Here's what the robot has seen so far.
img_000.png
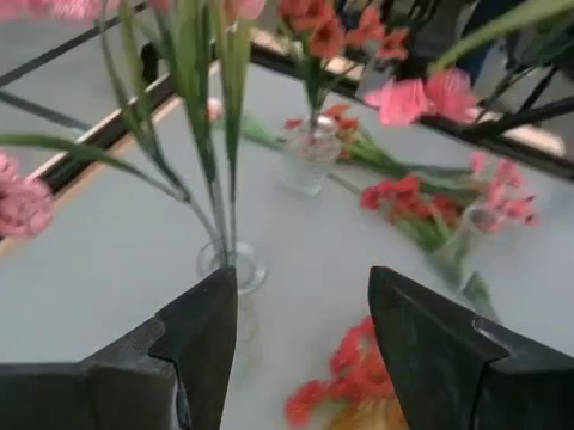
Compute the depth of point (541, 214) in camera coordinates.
65 cm
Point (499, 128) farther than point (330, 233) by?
21 cm
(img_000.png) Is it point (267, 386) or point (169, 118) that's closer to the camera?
Point (267, 386)
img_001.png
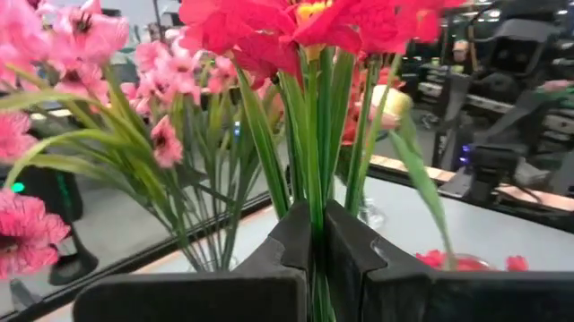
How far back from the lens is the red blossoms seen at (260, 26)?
9 cm
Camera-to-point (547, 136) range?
30 cm
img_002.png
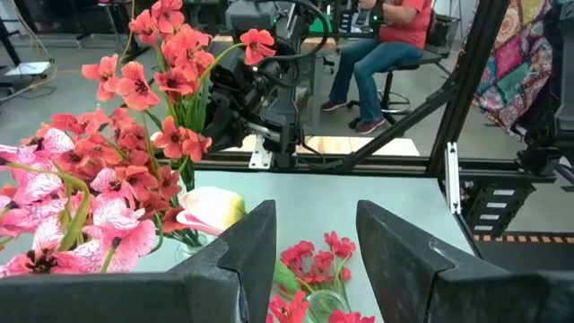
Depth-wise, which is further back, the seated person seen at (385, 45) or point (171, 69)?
The seated person seen at (385, 45)
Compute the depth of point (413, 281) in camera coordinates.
7 cm
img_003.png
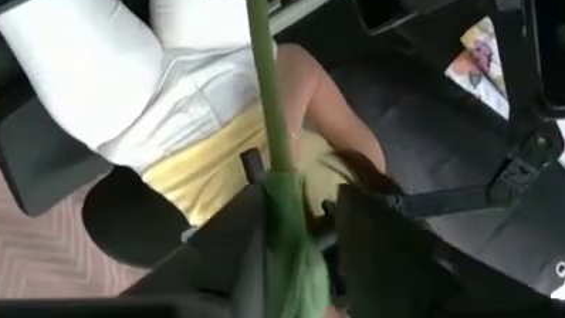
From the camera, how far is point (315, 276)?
11 cm
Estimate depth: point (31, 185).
90 cm
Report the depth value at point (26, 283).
161 cm
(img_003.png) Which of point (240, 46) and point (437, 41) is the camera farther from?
Point (437, 41)
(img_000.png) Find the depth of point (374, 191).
56 cm
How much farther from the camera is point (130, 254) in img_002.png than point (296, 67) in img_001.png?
4 cm
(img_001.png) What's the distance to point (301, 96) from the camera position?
10 cm
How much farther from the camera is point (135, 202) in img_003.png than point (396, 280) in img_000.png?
88 cm
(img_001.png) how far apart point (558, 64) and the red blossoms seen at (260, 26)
35 cm
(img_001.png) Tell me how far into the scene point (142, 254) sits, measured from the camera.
52 cm
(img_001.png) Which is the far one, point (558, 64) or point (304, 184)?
Point (558, 64)
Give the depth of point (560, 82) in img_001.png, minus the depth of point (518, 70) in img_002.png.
-211 cm
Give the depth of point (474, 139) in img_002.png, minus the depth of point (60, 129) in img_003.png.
162 cm
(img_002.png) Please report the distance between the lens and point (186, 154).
27 cm
